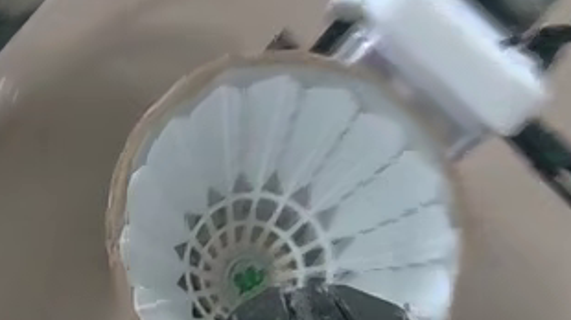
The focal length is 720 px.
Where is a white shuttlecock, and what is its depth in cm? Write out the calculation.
Pixel: (284, 175)
Endpoints: (117, 239), (447, 180)
Span in the image = sqrt((447 - 117)^2 + (239 - 180)^2) = 335 px
Physical span: about 7.0 cm
Depth = focal length * physical span / span in the image = 720 * 7.0 / 335 = 15.0 cm
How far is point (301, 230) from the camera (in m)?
0.170
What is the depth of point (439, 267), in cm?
15.1
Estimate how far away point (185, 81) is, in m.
0.152
